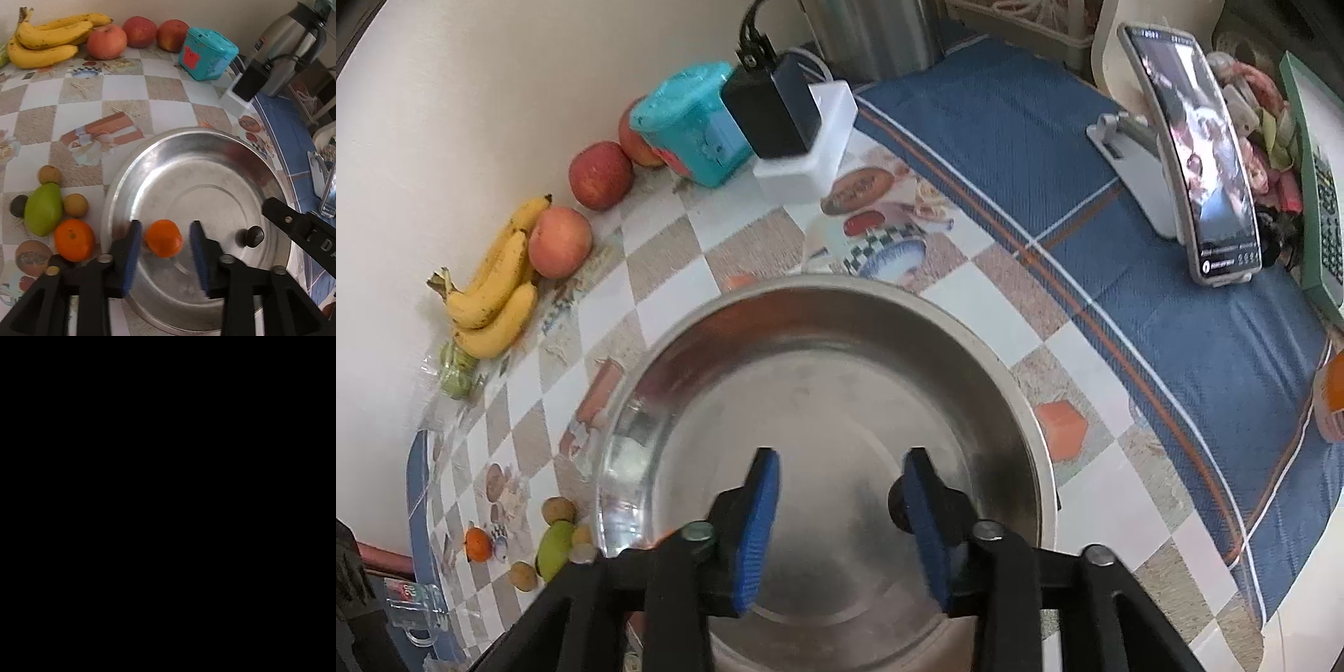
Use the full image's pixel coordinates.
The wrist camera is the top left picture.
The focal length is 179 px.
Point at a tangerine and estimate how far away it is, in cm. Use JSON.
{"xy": [163, 238], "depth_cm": 14.9}
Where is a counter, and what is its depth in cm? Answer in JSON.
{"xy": [117, 95], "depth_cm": 23.3}
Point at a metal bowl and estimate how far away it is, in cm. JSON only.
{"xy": [219, 148], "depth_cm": 22.0}
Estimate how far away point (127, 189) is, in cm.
16.7
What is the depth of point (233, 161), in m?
0.228
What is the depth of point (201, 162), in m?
0.223
